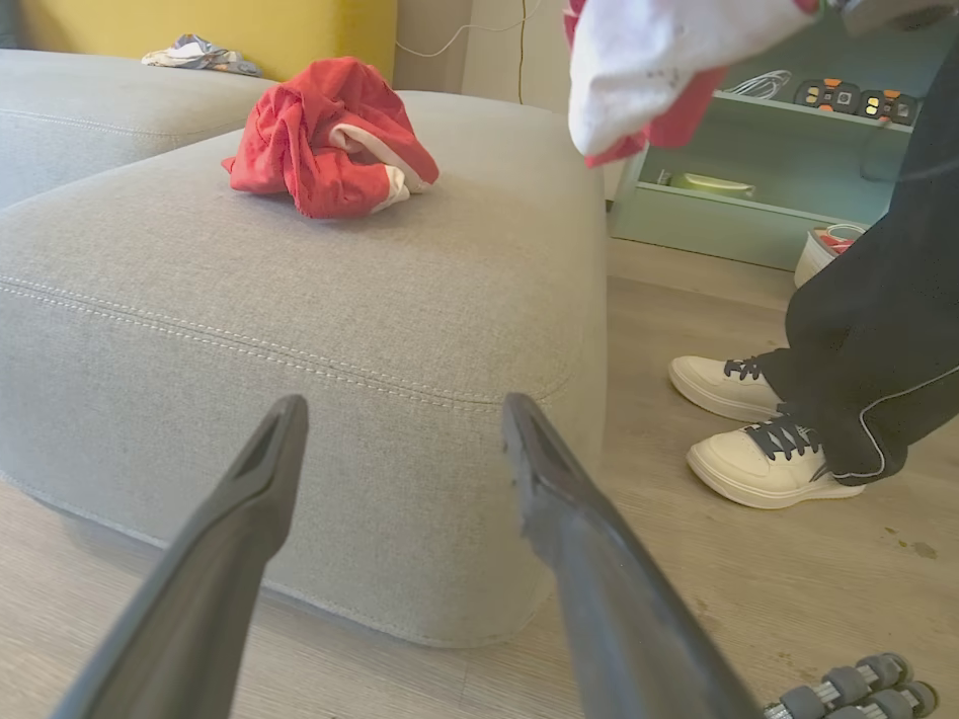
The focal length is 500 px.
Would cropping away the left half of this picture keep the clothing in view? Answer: no
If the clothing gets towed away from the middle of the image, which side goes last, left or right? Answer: right
